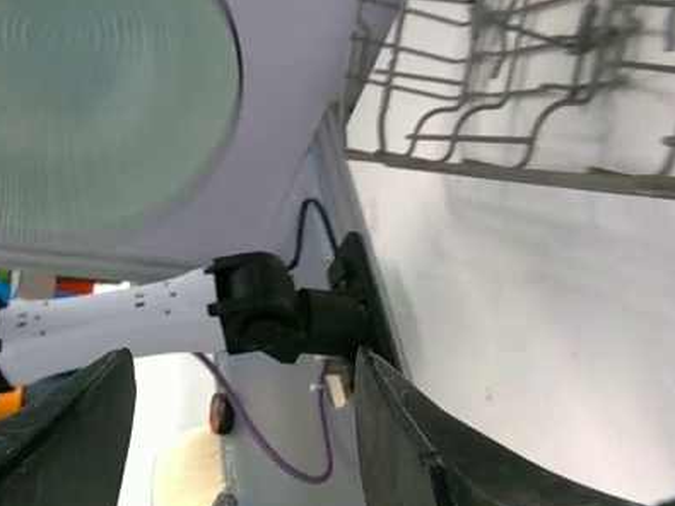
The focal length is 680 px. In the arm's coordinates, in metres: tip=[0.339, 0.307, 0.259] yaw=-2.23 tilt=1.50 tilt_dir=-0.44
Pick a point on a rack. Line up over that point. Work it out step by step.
Rack: at (561, 45)
Going straight down, the gripper lands: right of the picture
Offset right in the picture: about -0.102 m
Offset up in the picture: about 0.270 m
Picture right, in the arm's axes = (cos(yaw), sin(yaw)) = (cos(-2.23), sin(-2.23)) = (-0.612, -0.790)
Picture up, in the arm's axes = (-sin(yaw), cos(yaw)) = (0.790, -0.612)
Move = offset right * picture right + offset up * picture up = -0.102 * (-0.612, -0.790) + 0.270 * (0.790, -0.612) = (0.276, -0.085) m
Goal = tip + move = (0.339, 0.307) + (0.276, -0.085) = (0.615, 0.222) m
Length of the move = sqrt(0.276^2 + (-0.085)^2) = 0.289 m
Lined up to begin with (within 0.02 m)? 0.289 >= 0.02, so no
